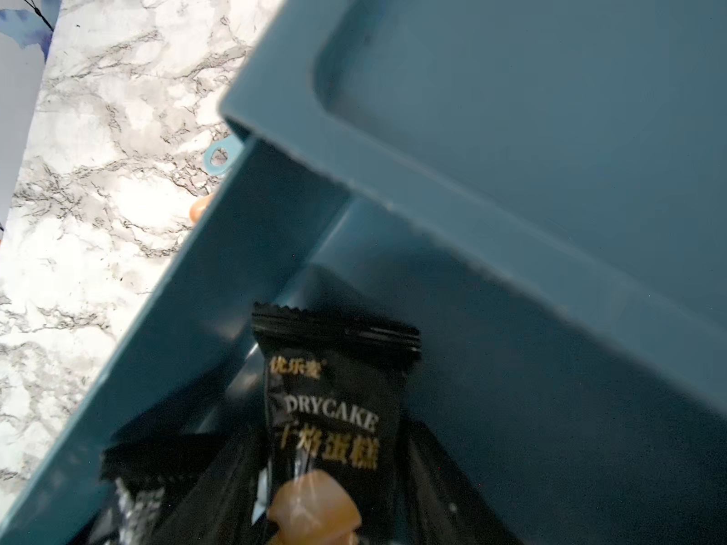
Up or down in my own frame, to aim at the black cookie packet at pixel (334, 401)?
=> Up.
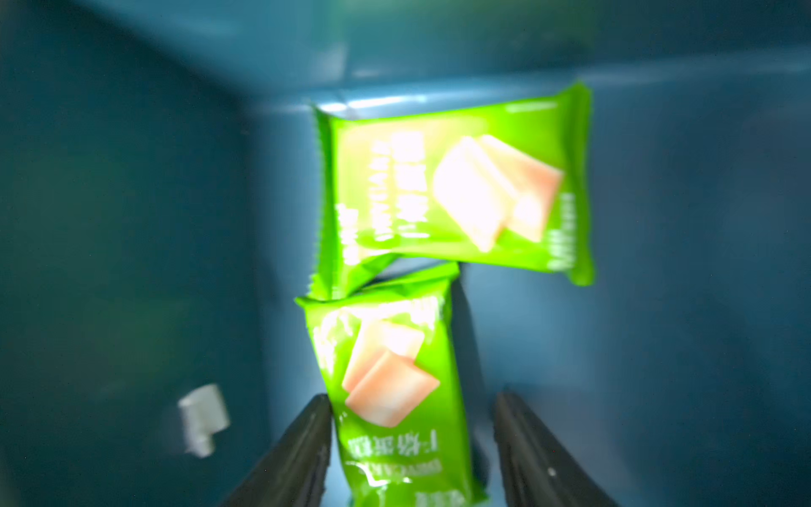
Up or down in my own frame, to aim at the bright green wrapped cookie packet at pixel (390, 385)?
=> Up.
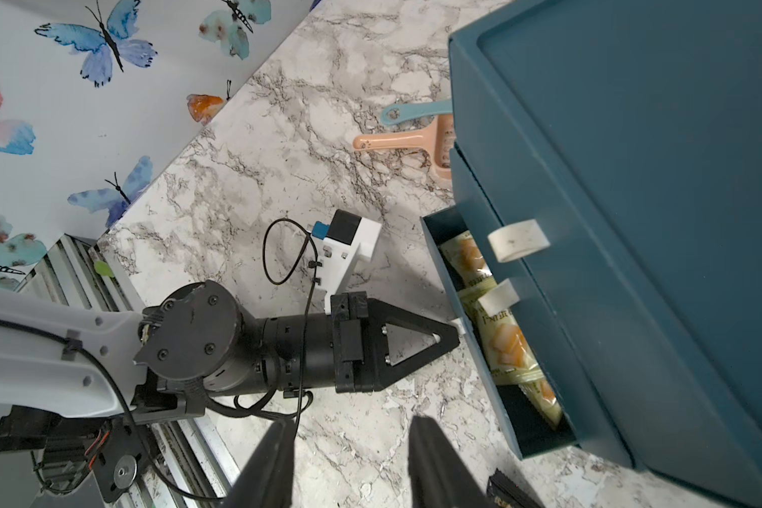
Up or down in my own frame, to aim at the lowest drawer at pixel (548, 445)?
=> Down.
